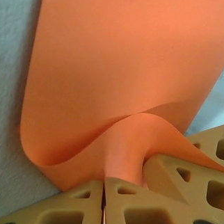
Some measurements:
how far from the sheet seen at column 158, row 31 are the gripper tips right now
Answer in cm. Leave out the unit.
5.6

